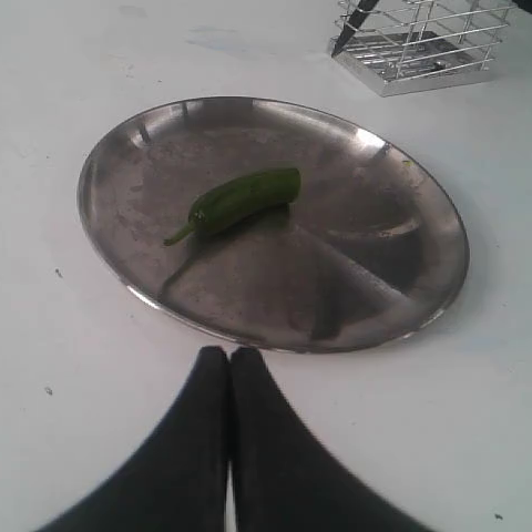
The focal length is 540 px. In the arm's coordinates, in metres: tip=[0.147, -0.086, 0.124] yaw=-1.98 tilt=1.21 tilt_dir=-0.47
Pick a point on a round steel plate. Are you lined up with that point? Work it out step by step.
Round steel plate: at (378, 277)
Spot straight below the gripper: below the image
Error right in the image ≈ 0.113 m
Error up in the image ≈ 0.166 m
Image right, in the arm's axes = (cos(yaw), sin(yaw)) = (cos(-1.98), sin(-1.98)) = (-0.398, -0.917)
Image up, in the arm's axes = (-sin(yaw), cos(yaw)) = (0.917, -0.398)
Move = error right × image right + error up × image up = 0.113 × (-0.398, -0.917) + 0.166 × (0.917, -0.398) = (0.107, -0.170) m
Target = tip + move = (0.147, -0.086) + (0.107, -0.170) = (0.254, -0.256) m
Length of the move = √(0.107² + (-0.170)²) = 0.201 m
Lined up (within 0.02 m)? 0.201 ≥ 0.02, so no
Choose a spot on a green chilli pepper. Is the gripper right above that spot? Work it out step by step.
Green chilli pepper: at (238, 200)
Spot straight below the gripper: below the image
Error right in the image ≈ 0.024 m
Error up in the image ≈ 0.202 m
Image right, in the arm's axes = (cos(yaw), sin(yaw)) = (cos(-1.98), sin(-1.98)) = (-0.398, -0.917)
Image up, in the arm's axes = (-sin(yaw), cos(yaw)) = (0.917, -0.398)
Move = error right × image right + error up × image up = 0.024 × (-0.398, -0.917) + 0.202 × (0.917, -0.398) = (0.176, -0.102) m
Target = tip + move = (0.147, -0.086) + (0.176, -0.102) = (0.323, -0.188) m
Length of the move = √(0.176² + (-0.102)²) = 0.203 m
Lined up (within 0.02 m)? 0.203 ≥ 0.02, so no
